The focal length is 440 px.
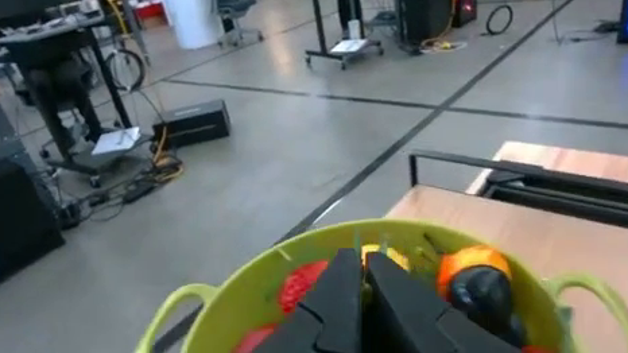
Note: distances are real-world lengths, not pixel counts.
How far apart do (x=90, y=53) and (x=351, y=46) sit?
233.6cm

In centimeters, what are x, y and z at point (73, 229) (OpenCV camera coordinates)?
(-138.2, 30.7, 250.4)

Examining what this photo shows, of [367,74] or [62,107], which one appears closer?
[62,107]

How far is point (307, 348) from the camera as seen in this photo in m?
0.060

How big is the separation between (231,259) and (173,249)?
347mm

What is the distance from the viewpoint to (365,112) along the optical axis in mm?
3265

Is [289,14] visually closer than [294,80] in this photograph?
No

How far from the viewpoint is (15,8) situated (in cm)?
241.1

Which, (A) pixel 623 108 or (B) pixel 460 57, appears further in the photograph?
(B) pixel 460 57

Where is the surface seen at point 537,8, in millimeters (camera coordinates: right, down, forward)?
(2492, -1872, 4872)

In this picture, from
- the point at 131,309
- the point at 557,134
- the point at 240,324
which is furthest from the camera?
the point at 557,134

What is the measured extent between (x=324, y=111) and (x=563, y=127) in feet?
5.418

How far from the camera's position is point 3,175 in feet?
6.871

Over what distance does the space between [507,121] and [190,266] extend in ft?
6.827

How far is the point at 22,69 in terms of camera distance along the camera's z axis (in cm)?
268.1

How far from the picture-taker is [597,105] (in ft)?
8.902

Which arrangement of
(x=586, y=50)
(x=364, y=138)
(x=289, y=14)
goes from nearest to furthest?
1. (x=364, y=138)
2. (x=586, y=50)
3. (x=289, y=14)

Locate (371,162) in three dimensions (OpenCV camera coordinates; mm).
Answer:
(339, -82, 2589)

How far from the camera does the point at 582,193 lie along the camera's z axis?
1.834 feet

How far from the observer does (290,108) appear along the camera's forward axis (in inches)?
141.50

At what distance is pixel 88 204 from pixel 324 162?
1481 mm

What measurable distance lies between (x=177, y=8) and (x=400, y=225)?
600.5 cm

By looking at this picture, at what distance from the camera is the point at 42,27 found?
2598mm
